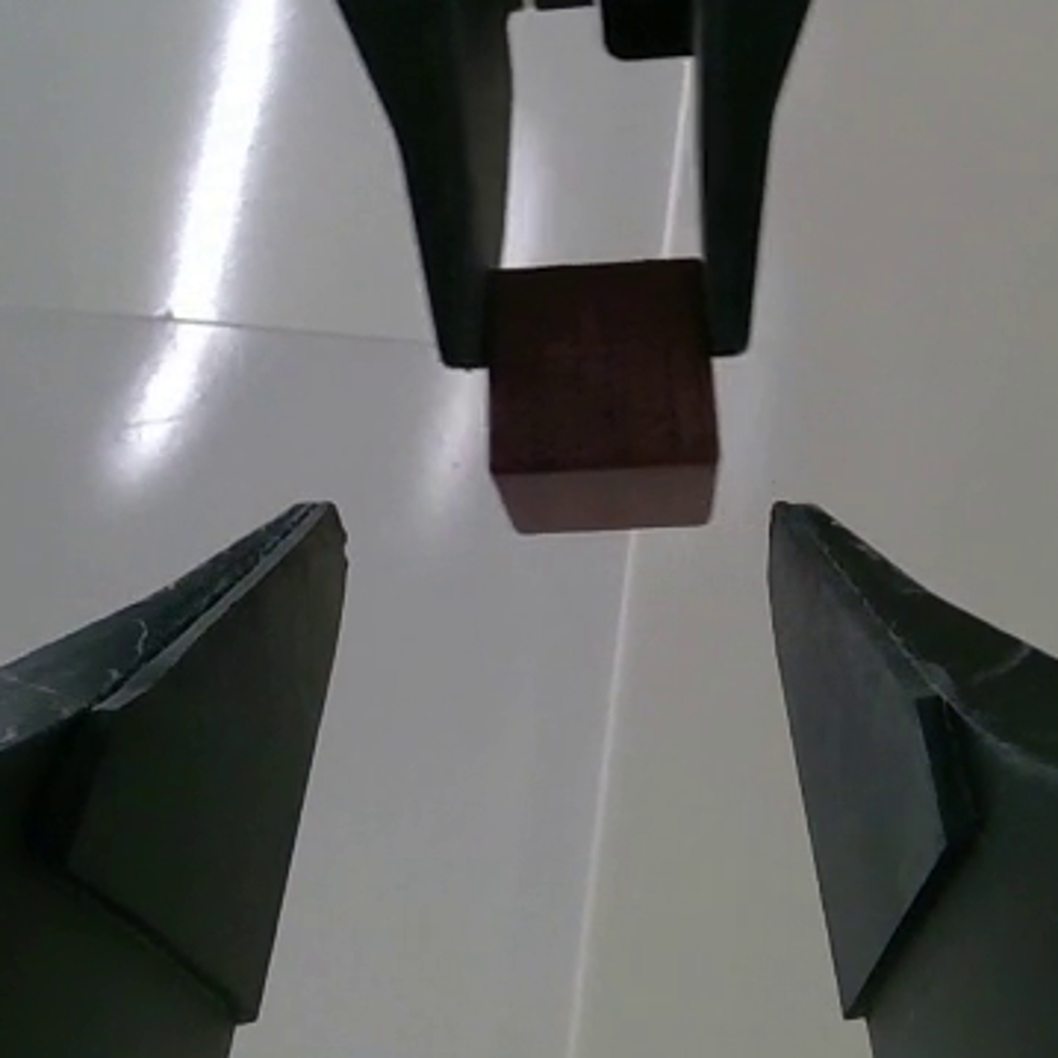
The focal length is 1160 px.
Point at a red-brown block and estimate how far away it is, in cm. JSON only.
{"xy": [605, 437], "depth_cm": 14.9}
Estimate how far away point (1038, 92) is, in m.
0.624
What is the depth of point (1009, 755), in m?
0.068
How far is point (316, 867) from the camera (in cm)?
73.3
